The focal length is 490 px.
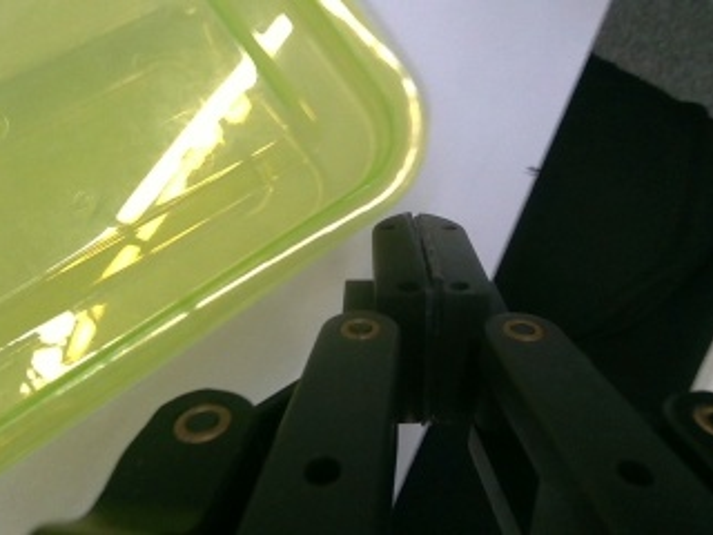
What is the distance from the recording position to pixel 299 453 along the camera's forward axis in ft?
0.18

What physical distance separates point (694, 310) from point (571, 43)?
0.506ft

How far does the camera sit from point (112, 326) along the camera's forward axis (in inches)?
5.30

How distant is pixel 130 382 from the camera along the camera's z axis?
0.434ft

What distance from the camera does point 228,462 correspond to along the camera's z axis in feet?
0.18

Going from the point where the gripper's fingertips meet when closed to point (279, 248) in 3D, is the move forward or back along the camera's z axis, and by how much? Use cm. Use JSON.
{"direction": "forward", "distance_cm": 3.8}

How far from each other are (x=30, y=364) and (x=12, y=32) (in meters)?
0.10

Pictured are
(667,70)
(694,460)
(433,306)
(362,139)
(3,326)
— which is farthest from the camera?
(667,70)

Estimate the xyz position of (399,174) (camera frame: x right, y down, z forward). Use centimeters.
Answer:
(1.4, -3.0, 15.6)

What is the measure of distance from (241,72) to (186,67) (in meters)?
0.02

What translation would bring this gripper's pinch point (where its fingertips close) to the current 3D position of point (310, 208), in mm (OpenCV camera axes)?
(-24, -14, 42)

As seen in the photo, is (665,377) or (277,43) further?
(665,377)

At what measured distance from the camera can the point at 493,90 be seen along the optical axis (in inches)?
6.61

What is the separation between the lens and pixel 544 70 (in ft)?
0.57

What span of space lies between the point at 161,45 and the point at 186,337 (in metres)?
0.09

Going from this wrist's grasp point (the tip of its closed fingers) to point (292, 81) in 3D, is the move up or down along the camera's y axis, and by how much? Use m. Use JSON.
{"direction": "up", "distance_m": 0.055}

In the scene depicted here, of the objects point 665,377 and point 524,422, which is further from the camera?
point 665,377

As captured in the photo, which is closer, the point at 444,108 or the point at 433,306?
the point at 433,306

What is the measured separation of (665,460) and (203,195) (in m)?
0.13

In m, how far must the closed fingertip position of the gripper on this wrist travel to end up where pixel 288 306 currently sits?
0.05

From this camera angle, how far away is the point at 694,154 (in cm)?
25.9

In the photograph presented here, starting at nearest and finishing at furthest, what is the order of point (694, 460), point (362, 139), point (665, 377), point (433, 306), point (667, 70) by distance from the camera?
point (694, 460), point (433, 306), point (362, 139), point (665, 377), point (667, 70)

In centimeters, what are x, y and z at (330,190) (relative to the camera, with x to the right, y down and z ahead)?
(-0.8, -2.4, 15.1)

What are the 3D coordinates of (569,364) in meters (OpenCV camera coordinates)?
(0.030, 0.014, 0.067)

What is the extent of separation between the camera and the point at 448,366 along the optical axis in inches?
3.34

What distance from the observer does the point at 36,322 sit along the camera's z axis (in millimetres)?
132
